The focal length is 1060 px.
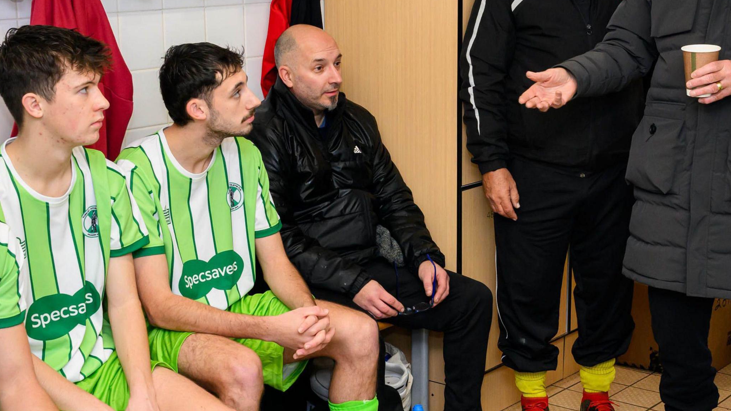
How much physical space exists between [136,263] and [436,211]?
1125 millimetres

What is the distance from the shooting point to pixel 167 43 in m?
3.09

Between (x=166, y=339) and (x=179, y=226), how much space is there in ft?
0.94

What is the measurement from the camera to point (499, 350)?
352cm

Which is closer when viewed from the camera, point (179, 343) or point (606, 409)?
point (179, 343)

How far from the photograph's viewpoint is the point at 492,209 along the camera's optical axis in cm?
335

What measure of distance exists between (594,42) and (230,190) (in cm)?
118

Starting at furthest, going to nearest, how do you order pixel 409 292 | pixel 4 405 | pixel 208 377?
pixel 409 292 > pixel 208 377 > pixel 4 405

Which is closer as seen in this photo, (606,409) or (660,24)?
(660,24)

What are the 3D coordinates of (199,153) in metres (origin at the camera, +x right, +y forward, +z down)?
(-0.42, 2.67, -0.13)

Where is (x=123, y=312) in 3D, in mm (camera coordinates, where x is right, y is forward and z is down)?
(-563, 2437, 248)

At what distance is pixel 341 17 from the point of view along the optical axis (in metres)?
3.50

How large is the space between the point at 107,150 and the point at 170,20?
555mm

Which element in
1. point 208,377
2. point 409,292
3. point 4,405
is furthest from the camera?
point 409,292

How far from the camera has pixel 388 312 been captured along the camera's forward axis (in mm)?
2923

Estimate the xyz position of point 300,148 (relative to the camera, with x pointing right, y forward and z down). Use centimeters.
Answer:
(-19, 301, -16)

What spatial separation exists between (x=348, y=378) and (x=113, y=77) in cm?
99

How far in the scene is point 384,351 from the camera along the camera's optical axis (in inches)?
119

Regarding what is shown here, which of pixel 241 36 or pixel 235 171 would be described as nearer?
pixel 235 171

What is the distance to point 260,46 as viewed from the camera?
3375mm

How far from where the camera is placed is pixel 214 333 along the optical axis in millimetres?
2580

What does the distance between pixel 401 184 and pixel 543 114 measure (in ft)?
1.53

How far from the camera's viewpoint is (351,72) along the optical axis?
348 cm
